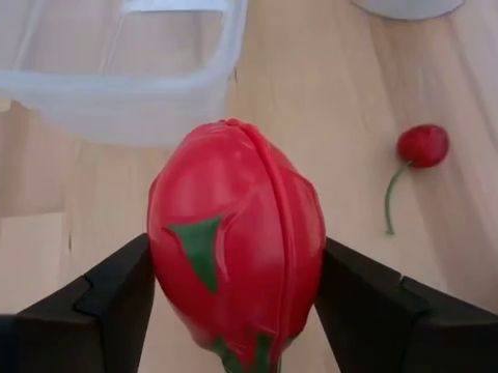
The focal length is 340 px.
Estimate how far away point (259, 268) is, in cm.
7.8
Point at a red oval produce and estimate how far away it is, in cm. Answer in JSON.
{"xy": [422, 144], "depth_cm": 17.5}
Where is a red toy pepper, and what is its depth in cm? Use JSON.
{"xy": [236, 227], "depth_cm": 7.8}
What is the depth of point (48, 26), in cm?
25.8
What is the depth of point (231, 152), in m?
0.09
